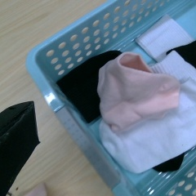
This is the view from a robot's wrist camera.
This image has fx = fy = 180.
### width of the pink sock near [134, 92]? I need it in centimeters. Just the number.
7.8

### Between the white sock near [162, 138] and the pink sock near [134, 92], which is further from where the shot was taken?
white sock

